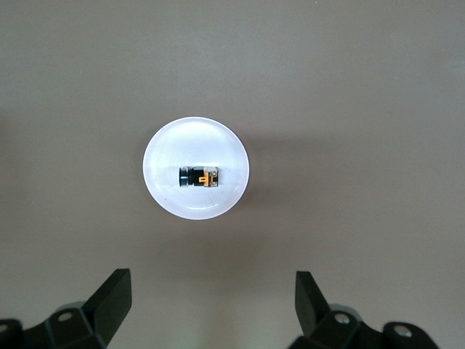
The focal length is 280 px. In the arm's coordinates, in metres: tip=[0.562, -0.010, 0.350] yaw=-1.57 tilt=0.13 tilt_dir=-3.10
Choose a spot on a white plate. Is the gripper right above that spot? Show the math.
White plate: at (160, 175)
Going straight down, the gripper lands at: (225, 161)
Gap right in the image ≈ -0.118 m
Gap up in the image ≈ -0.024 m
Image right, in the arm's axes = (cos(yaw), sin(yaw)) = (cos(-1.57), sin(-1.57)) = (0.001, -1.000)
Image up, in the arm's axes = (-sin(yaw), cos(yaw)) = (1.000, 0.001)
Move = gap right × image right + gap up × image up = -0.118 × (0.001, -1.000) + (-0.024) × (1.000, 0.001) = (-0.024, 0.118) m
Goal = tip + move = (0.562, -0.010) + (-0.024, 0.118) = (0.538, 0.108) m
Distance to move = √((-0.024)² + 0.118²) = 0.120 m
Lined up (within 0.02 m)? 0.120 ≥ 0.02, so no
